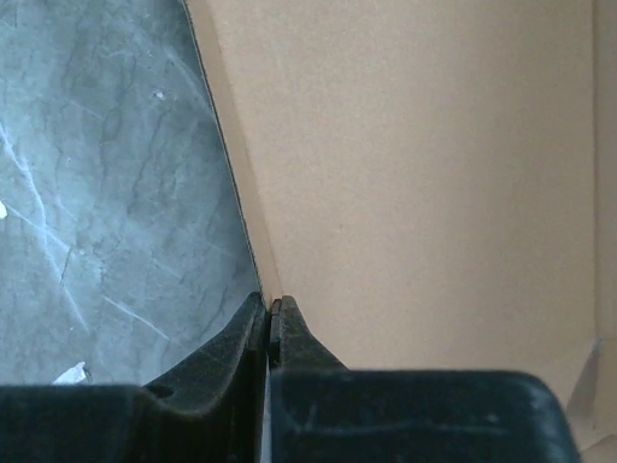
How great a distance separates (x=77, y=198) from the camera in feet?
0.54

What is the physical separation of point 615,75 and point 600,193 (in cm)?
6.0

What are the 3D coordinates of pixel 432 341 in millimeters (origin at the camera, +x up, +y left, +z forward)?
(-56, -62, 239)

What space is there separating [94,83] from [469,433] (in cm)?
16.4

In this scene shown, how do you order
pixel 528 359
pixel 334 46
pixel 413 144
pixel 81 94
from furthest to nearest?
pixel 528 359, pixel 413 144, pixel 334 46, pixel 81 94

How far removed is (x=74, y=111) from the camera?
158mm

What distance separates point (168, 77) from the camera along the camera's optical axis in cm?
16.6

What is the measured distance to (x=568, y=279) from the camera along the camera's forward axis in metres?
0.27

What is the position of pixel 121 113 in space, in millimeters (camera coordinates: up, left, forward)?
(41, 65, 163)

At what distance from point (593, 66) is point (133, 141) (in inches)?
8.64

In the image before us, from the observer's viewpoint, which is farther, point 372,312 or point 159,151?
point 372,312

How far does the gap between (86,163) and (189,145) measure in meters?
0.04

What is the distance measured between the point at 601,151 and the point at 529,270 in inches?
2.79

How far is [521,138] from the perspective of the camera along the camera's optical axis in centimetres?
23.2

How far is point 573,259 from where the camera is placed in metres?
0.27

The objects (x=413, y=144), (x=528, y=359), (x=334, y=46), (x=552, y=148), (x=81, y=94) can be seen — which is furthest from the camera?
(x=528, y=359)

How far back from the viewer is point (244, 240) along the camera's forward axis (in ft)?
0.63

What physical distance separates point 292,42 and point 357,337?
0.422 feet

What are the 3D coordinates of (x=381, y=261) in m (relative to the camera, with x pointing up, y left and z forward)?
(-0.013, -0.033, 0.215)

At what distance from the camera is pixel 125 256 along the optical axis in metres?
0.18

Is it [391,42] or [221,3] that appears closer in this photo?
[221,3]

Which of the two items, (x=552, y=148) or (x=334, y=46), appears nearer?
(x=334, y=46)

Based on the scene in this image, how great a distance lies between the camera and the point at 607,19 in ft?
0.74
